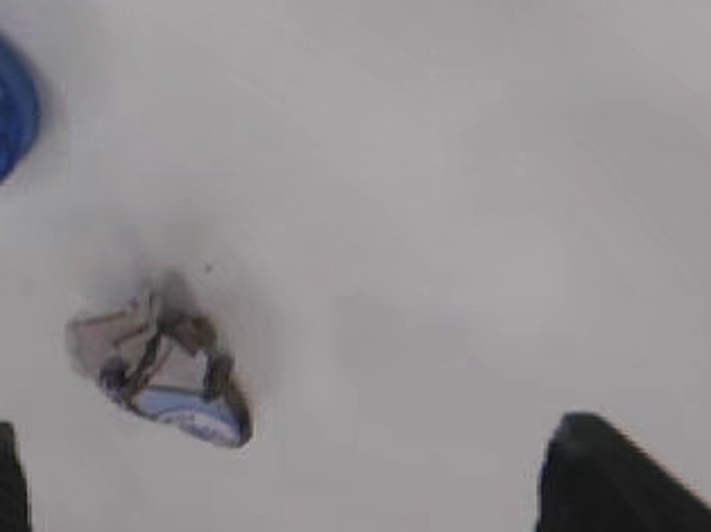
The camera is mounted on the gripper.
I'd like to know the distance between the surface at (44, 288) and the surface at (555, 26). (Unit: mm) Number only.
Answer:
126
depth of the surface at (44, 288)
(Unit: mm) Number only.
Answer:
248
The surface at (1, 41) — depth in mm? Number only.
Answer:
226
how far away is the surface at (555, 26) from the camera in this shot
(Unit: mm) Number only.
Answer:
233
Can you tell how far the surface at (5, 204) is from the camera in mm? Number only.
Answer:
241
